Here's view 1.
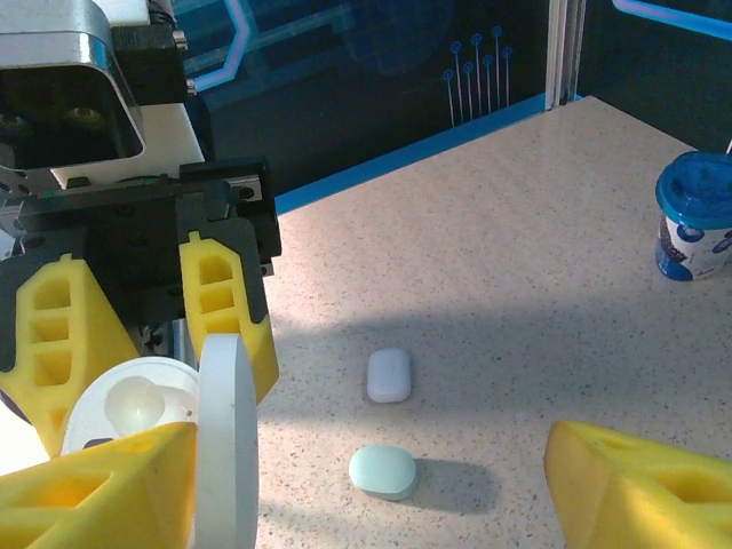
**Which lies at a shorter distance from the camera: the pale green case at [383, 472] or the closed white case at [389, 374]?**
pale green case

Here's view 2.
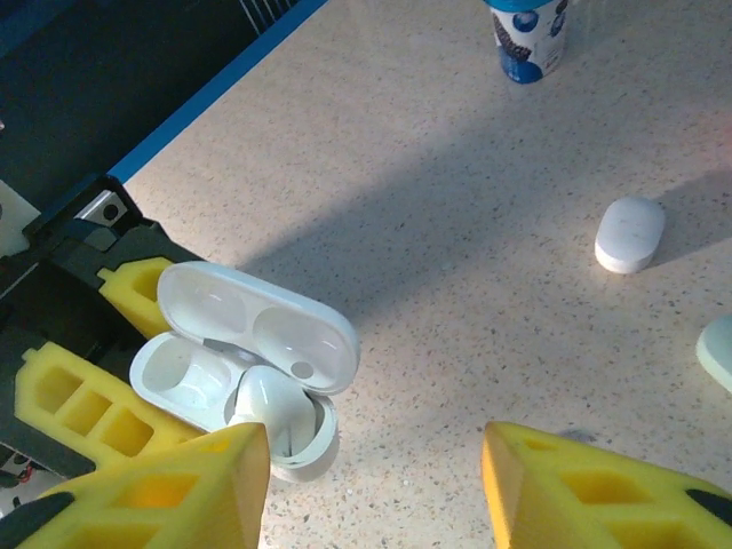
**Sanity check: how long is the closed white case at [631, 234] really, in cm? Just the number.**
6.0

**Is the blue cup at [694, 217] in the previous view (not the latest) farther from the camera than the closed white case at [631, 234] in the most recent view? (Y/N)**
Y.

